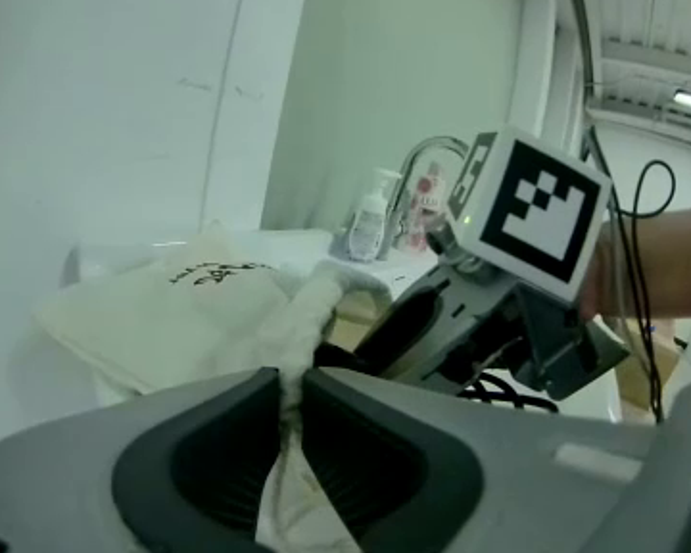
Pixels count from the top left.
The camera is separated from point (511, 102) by 144.2 cm.
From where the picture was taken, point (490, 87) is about 116.5 cm away.
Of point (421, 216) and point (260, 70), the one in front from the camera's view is point (260, 70).
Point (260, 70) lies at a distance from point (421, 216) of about 45.7 cm.
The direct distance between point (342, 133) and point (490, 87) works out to 103.7 cm.
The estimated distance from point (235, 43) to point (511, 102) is 176.9 cm.
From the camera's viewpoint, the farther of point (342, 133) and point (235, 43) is point (342, 133).
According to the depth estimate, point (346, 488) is 9.1 cm from the camera.
